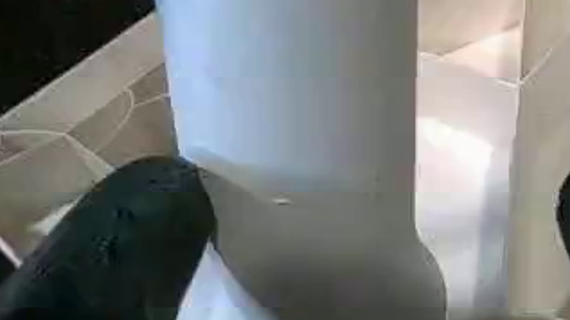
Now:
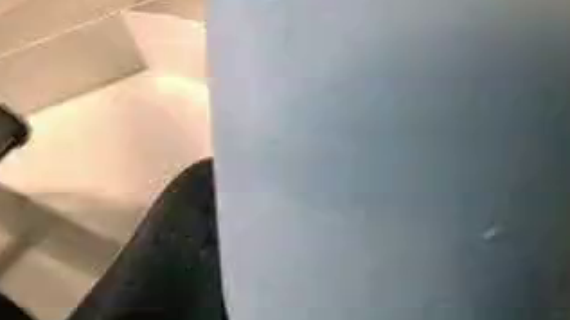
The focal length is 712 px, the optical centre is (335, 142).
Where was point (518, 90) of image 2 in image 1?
out of view
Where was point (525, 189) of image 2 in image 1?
out of view
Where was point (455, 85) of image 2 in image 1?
out of view
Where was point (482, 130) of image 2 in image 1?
out of view
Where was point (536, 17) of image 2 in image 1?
out of view
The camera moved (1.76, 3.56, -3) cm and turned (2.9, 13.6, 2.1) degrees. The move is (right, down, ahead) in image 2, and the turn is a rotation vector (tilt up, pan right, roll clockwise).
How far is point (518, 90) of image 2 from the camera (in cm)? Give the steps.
Same point in image 1: out of view, so can't triangulate
Depth by eye ≈ 4.9 cm
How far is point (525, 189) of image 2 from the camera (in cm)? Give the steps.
Same point in image 1: out of view, so can't triangulate
Depth by eye ≈ 5.2 cm
